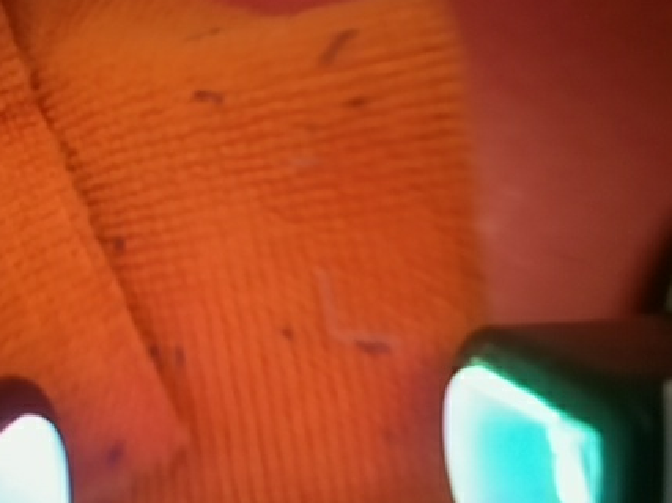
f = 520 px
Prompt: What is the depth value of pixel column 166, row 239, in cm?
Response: Roughly 7.3 cm.

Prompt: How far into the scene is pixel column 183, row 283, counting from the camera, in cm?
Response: Roughly 7.4 cm.

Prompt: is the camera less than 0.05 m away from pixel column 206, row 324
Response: No.

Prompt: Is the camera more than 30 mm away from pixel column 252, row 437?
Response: Yes.

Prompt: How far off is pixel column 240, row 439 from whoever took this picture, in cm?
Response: Roughly 7.3 cm.

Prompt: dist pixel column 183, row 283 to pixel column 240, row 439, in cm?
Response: Roughly 2.3 cm.

